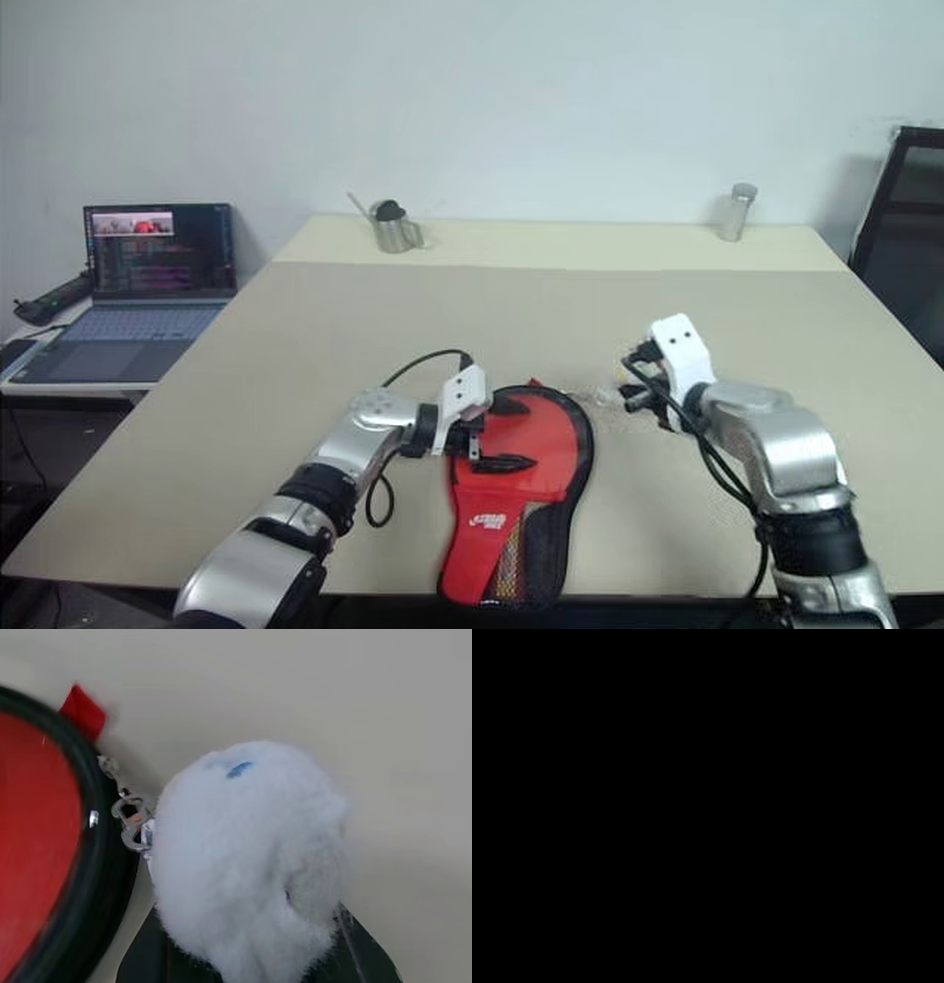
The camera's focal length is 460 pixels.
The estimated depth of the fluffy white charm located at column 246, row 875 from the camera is 6.1 cm.
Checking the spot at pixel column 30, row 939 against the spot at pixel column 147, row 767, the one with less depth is the spot at pixel column 30, row 939.
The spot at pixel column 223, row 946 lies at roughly 6.2 cm from the camera.
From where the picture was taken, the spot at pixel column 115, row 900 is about 16.9 cm away.
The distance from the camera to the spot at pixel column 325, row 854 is 6.5 cm.
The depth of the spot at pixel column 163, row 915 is 6.7 cm.
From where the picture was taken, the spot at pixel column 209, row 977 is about 6.2 cm away.
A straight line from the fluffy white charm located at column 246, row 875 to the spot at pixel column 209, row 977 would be 1.5 cm long.
